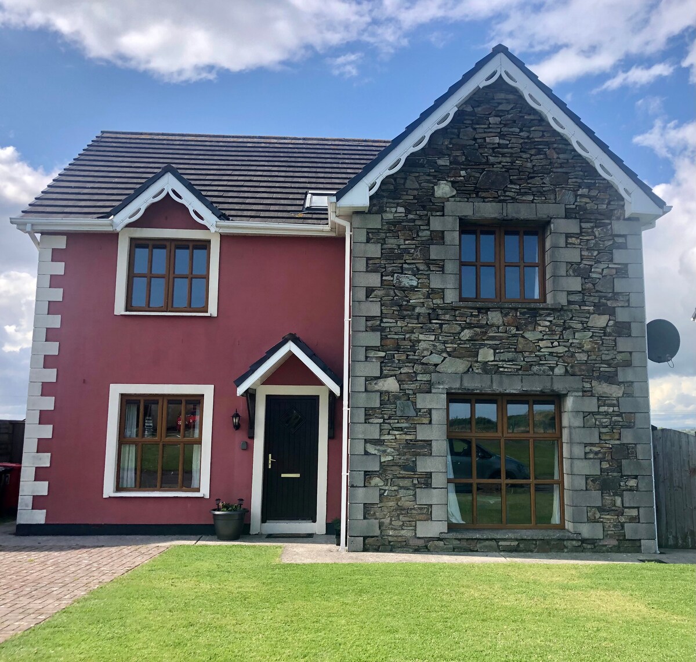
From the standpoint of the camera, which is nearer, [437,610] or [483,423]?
[437,610]

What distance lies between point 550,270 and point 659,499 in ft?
14.1

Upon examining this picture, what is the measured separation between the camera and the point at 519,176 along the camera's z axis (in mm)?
10625

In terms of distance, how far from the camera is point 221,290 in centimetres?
1189

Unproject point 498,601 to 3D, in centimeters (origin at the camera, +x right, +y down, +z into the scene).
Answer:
(166, 298, 680)

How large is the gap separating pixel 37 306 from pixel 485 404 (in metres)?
8.47

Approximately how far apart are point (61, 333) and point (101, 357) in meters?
0.88

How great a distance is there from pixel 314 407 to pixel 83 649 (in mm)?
6630

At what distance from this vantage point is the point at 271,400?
11.6 m

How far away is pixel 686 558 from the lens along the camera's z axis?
9578mm

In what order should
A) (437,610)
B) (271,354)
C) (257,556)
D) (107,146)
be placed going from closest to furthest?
(437,610)
(257,556)
(271,354)
(107,146)

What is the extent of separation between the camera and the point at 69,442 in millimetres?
11391

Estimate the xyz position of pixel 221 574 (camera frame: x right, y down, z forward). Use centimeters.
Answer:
(-164, 315, 801)

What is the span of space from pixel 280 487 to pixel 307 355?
261cm

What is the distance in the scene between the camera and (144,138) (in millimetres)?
15133

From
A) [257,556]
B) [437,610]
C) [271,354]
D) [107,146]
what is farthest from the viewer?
[107,146]

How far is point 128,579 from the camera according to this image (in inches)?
305

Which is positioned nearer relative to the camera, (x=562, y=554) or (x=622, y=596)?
(x=622, y=596)

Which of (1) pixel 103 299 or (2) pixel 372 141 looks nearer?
(1) pixel 103 299

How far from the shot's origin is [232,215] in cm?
1239

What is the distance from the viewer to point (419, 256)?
33.9 ft

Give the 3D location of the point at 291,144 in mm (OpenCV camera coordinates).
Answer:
(-1420, -4675, 15508)

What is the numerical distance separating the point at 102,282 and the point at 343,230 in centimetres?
472
